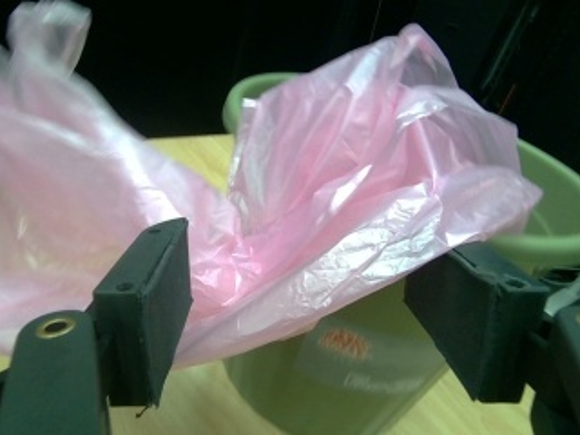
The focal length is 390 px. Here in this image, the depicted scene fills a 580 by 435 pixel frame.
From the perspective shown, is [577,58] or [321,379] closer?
[321,379]

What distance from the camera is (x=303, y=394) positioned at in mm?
243

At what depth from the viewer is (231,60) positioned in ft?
4.701

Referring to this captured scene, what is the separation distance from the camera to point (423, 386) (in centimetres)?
23.9

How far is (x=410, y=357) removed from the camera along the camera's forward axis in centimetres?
20.6

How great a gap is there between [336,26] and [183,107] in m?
0.625

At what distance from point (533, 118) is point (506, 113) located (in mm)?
198

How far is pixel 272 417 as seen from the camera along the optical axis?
0.270 metres

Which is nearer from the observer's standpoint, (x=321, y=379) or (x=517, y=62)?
(x=321, y=379)

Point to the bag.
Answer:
[309, 218]

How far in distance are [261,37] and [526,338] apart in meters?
1.533

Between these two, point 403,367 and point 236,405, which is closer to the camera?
point 403,367

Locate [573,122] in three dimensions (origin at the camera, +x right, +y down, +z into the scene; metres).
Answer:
(1.021, -0.344, 1.481)

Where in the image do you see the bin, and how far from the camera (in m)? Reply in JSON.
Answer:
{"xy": [570, 212], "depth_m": 0.234}

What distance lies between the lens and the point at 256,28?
1.405 metres

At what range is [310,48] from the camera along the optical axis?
157.0 centimetres

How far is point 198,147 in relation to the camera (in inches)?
23.62

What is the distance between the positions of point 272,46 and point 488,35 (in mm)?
751

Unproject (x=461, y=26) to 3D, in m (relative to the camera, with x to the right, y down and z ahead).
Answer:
(0.598, -0.672, 1.416)
